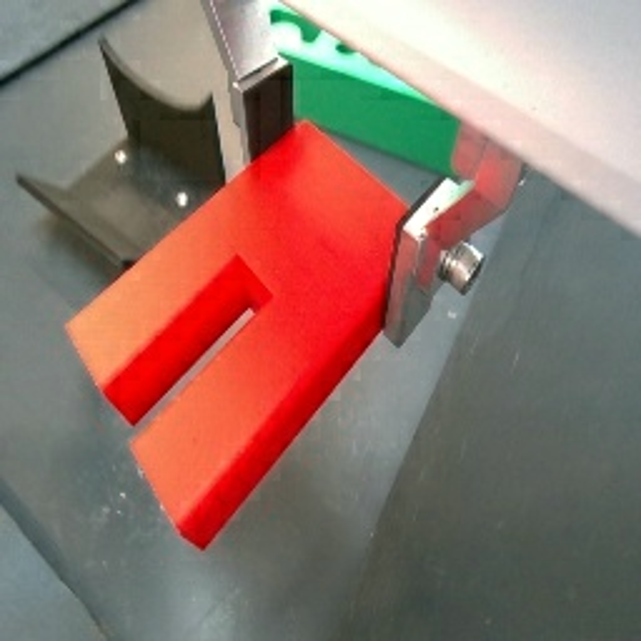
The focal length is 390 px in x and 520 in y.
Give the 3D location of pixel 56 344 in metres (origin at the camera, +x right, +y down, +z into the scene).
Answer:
(-0.183, 0.013, 0.276)

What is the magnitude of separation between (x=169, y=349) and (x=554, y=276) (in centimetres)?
22.9

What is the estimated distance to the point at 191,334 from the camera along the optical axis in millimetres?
134

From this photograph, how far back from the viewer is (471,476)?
192 mm

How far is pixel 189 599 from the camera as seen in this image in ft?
0.679

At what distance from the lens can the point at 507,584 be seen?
0.492 ft

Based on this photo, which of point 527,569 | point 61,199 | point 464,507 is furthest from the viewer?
point 61,199

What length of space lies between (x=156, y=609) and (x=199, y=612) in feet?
0.074

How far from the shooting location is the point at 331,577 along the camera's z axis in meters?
0.212

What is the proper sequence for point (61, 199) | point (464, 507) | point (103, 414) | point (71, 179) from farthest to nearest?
1. point (71, 179)
2. point (61, 199)
3. point (103, 414)
4. point (464, 507)

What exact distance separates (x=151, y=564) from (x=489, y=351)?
0.713ft

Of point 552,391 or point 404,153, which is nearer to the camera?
point 552,391

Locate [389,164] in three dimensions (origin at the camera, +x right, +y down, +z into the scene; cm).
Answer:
(7.1, -11.0, 36.4)

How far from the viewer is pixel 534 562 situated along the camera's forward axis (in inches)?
5.85

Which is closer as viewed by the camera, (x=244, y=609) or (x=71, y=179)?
(x=244, y=609)

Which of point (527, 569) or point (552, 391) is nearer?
point (527, 569)

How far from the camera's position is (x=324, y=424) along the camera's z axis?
251mm

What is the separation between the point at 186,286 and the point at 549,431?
165 millimetres

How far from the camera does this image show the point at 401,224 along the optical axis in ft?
0.355

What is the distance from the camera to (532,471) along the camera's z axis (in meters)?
0.172

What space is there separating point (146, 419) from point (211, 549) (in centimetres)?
7.8

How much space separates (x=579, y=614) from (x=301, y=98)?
35.6 centimetres

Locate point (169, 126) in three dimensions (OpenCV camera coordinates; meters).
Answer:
(-0.119, -0.120, 0.321)
